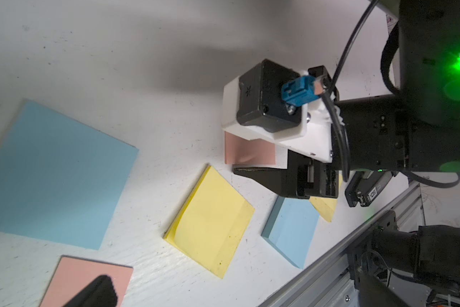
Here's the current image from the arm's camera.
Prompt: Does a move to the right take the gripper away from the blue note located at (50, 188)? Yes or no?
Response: yes

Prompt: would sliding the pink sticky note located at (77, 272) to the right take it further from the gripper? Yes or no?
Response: no

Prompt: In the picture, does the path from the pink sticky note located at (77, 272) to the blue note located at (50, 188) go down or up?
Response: up

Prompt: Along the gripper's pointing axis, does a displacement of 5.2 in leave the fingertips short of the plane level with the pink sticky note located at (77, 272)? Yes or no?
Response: no

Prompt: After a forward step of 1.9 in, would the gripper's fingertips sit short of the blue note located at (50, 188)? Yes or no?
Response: yes

